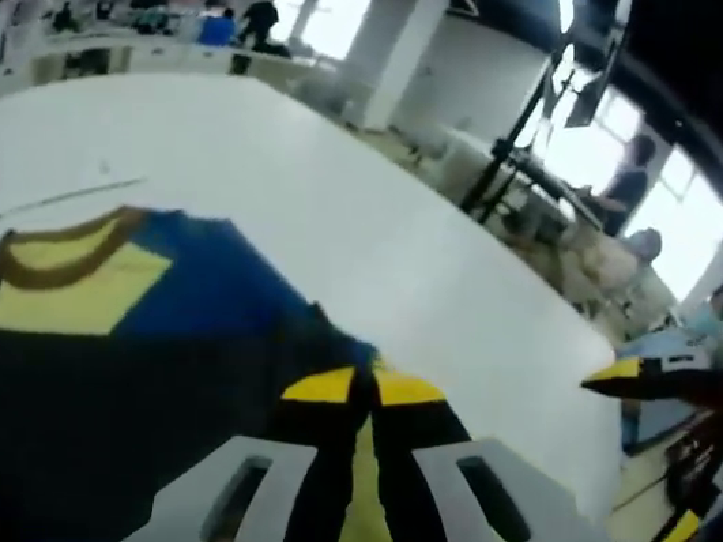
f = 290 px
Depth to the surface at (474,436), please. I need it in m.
The surface at (474,436) has a depth from the camera of 0.165 meters.

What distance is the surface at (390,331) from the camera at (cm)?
Measured from the camera, the surface at (390,331) is 21.1 centimeters away.

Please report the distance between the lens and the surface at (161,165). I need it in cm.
The range from the camera to the surface at (161,165) is 23.6 centimeters.

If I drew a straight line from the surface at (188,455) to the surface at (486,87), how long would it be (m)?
The estimated distance from the surface at (486,87) to the surface at (188,455) is 4.882 meters.

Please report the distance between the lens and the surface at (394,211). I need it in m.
In this image, the depth of the surface at (394,211) is roughly 0.365 meters.

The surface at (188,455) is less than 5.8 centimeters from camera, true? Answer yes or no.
no

